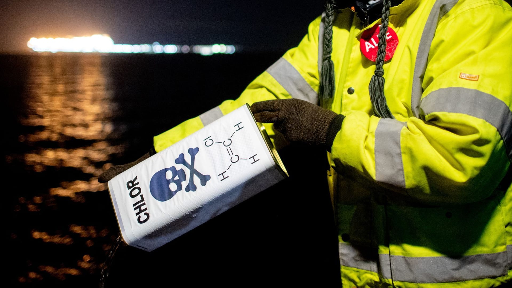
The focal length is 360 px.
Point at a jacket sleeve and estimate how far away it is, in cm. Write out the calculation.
Pixel: (262, 89)
Edges: (156, 150), (316, 57)
Size in pixels = sqrt((316 - 156)^2 + (150 - 57)^2) = 185 px
Actual size: about 41.6 cm
Distance from the camera = focal length * actual size / size in pixels = 360 * 41.6 / 185 = 81.0 cm
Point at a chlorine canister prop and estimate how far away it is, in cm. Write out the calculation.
Pixel: (194, 181)
Edges: (119, 222), (268, 139)
Size in pixels = sqrt((268 - 119)^2 + (222 - 139)^2) = 171 px
Actual size: about 30.3 cm
Distance from the camera = focal length * actual size / size in pixels = 360 * 30.3 / 171 = 63.8 cm
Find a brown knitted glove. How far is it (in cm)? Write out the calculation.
Pixel: (297, 119)
Edges: (251, 106), (339, 130)
Size in pixels = sqrt((339 - 251)^2 + (130 - 106)^2) = 91 px
Actual size: about 16.7 cm
Distance from the camera = focal length * actual size / size in pixels = 360 * 16.7 / 91 = 66.1 cm
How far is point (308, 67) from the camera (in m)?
0.808
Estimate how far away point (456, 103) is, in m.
0.542
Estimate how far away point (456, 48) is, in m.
0.573
